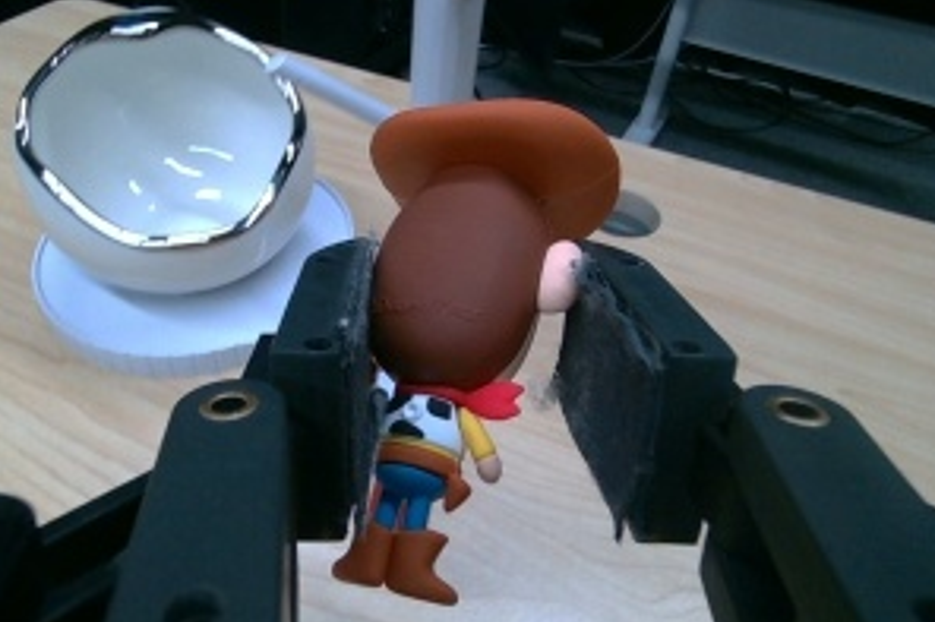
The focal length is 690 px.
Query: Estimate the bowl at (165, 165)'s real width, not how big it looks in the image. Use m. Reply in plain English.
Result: The physical width of the bowl at (165, 165) comes out to 0.124 m.
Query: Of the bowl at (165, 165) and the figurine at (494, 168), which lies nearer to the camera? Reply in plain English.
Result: When the bowl at (165, 165) and the figurine at (494, 168) are compared by distance to the camera, the closer is the figurine.
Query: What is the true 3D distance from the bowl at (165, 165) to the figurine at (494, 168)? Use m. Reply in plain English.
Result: The straight-line distance between the bowl at (165, 165) and the figurine at (494, 168) is 0.299 m.
